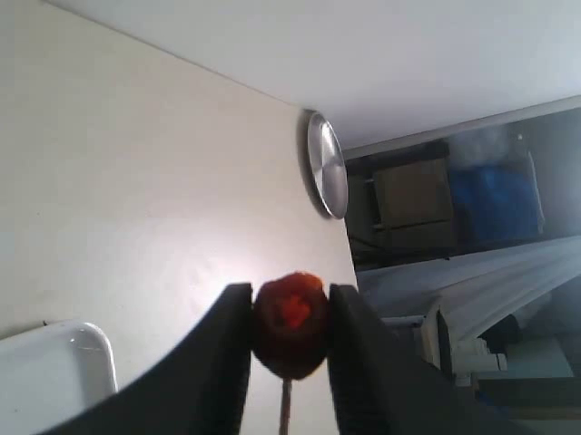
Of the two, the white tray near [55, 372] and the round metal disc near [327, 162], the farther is the round metal disc.
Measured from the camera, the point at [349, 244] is 910mm away.
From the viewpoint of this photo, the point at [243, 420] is 441mm away.
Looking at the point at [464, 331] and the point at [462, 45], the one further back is the point at [464, 331].
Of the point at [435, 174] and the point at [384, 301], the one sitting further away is the point at [435, 174].
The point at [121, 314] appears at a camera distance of 328mm.
